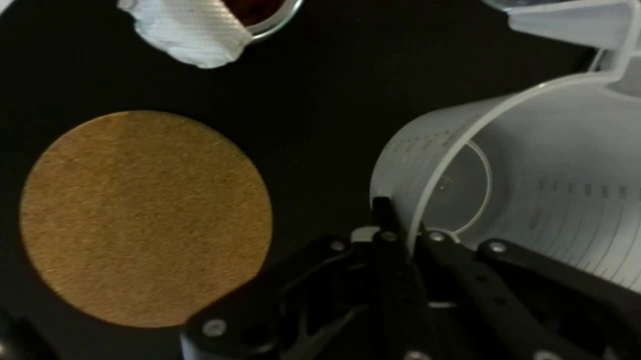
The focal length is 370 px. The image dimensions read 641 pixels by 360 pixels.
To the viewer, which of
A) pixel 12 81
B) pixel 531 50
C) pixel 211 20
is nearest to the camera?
pixel 211 20

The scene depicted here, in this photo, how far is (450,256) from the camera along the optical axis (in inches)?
4.55

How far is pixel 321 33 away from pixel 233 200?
0.483ft

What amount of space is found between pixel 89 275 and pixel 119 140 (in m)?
0.116

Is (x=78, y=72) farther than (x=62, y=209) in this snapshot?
No

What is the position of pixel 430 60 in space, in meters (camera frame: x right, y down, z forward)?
(0.086, -0.097, 0.294)

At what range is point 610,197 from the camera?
178 millimetres

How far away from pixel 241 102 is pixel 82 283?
0.195m

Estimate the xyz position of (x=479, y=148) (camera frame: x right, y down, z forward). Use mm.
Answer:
(99, -21, 232)

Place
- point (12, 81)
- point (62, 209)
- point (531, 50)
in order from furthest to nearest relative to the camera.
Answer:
1. point (531, 50)
2. point (62, 209)
3. point (12, 81)

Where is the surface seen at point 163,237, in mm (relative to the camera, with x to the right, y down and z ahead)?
(-128, 45, 297)

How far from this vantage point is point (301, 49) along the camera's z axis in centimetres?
27.5

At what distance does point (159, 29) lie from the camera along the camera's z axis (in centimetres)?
20.2

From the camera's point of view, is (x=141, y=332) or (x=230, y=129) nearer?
(x=230, y=129)

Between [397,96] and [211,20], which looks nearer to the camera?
[211,20]

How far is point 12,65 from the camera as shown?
0.249 meters

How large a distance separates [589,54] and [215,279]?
0.372 metres

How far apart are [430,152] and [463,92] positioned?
0.631 ft

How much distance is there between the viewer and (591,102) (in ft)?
0.495

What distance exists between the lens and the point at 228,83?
0.901ft

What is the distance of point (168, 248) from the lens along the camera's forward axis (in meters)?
0.300

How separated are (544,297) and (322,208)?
0.222m

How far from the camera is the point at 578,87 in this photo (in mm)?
136
